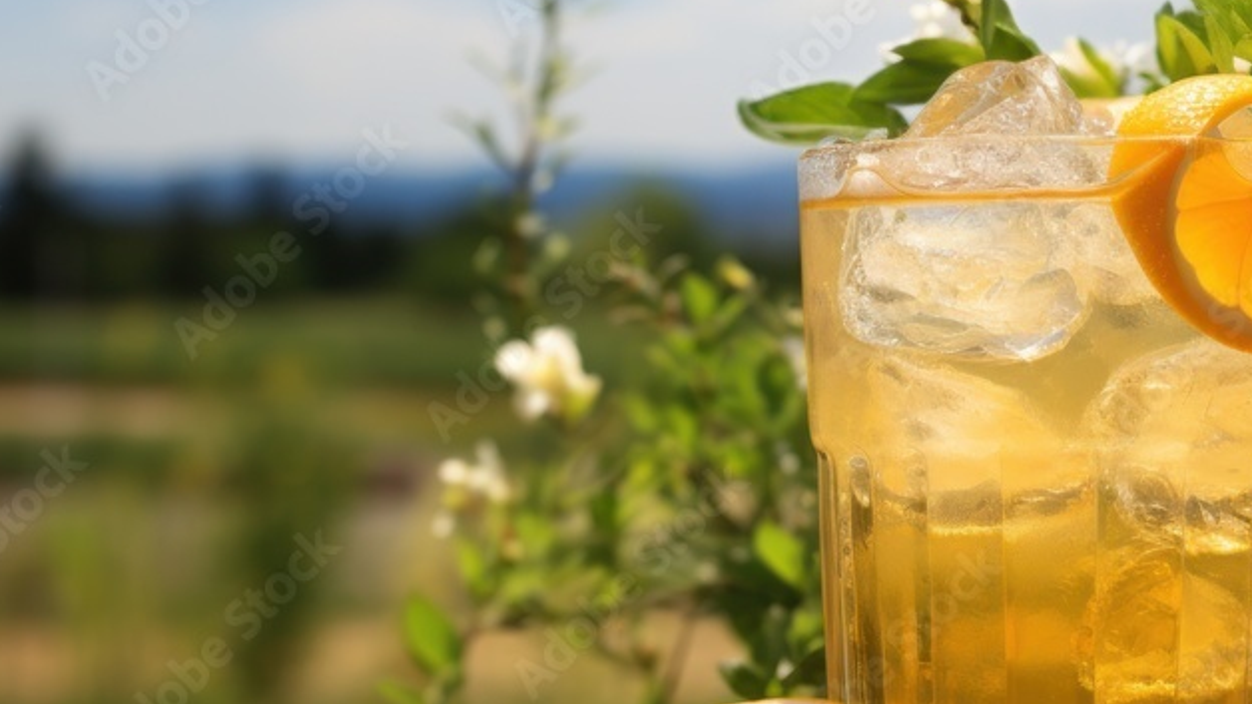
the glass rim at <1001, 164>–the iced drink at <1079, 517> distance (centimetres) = 5.8
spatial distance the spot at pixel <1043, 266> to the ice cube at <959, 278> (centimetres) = 1.4
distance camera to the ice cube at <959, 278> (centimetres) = 47.8
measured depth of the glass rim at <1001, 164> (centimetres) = 46.6
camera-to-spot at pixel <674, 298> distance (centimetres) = 63.9
